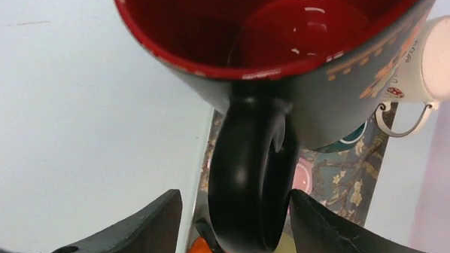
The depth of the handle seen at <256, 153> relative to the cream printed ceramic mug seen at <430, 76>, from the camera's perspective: closer.
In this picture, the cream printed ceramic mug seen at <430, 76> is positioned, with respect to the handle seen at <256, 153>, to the right.
